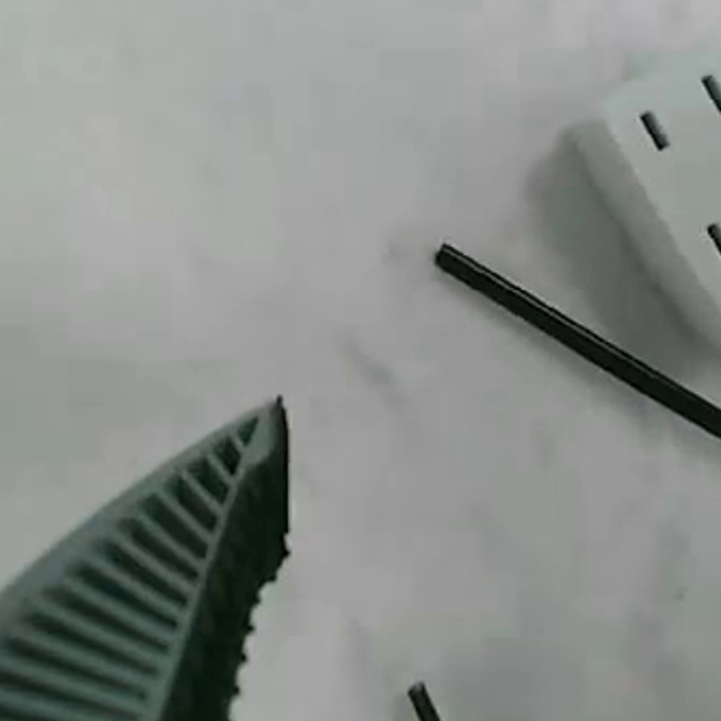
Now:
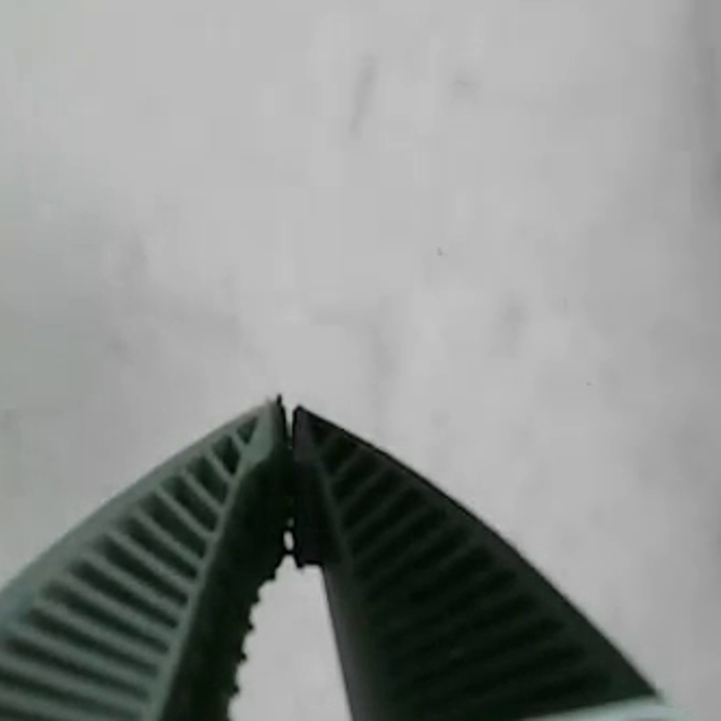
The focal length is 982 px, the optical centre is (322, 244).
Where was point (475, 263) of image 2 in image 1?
[11, 385]
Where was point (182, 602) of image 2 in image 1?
on the gripper
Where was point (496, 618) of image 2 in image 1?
on the gripper
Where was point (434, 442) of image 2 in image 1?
[17, 554]
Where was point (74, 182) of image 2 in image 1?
out of view
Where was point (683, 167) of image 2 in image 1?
[172, 255]
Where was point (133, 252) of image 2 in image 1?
out of view
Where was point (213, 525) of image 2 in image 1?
on the gripper
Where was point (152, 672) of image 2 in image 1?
on the gripper
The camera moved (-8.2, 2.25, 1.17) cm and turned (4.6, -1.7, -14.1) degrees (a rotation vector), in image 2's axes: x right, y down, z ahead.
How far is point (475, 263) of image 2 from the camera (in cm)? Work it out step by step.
Same point in image 1: (11, 385)
Lens distortion: small
Without the rotation = (11, 385) rotated by (-4.6, 1.7, 14.1) degrees = (5, 387)
Shift in x = 5 - 475 = -470 px
Pixels from centre = 5 - 322 = -317 px
Depth = (focal length × move right - pixels from centre × move ahead) / shift = (982 × (-8.2) - (-317) × 1.17) / (-470) = (-8052.4 - (-370.89)) / (-470) = -7681.51 / (-470) = 16.3 cm
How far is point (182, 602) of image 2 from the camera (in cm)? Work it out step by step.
Same point in image 1: it moves with the camera, so can't triangulate
Depth by eye ≈ 9.3 cm
